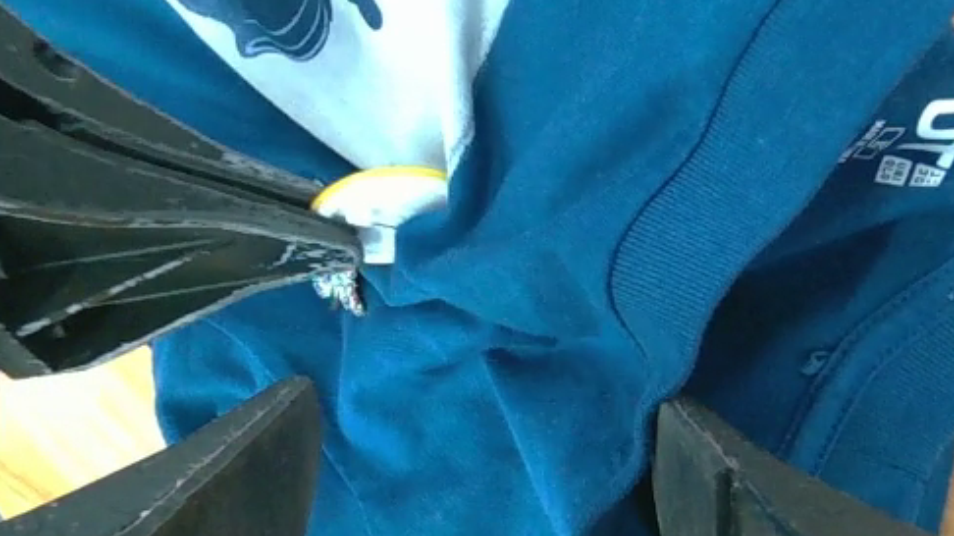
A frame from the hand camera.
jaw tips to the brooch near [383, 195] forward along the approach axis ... 64 mm
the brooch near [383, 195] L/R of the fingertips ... left
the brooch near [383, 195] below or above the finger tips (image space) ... above
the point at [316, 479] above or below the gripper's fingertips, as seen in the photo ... below
